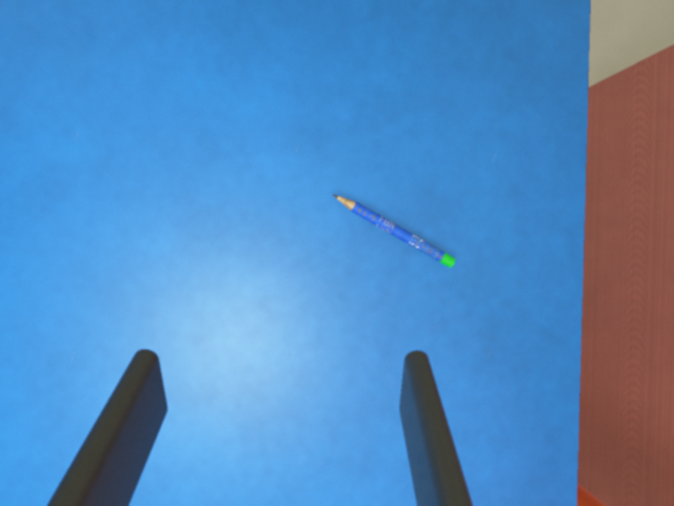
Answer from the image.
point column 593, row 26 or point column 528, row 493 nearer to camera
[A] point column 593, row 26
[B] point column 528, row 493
[B]
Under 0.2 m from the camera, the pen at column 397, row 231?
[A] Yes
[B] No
[B]
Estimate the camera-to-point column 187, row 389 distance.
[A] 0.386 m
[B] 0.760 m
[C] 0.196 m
[A]
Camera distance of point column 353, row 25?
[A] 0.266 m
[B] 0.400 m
[B]
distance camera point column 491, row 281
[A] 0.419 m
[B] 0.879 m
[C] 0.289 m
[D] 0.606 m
[A]
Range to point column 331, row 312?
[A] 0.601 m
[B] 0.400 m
[B]
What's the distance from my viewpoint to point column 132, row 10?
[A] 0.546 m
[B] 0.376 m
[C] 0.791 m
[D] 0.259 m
[B]
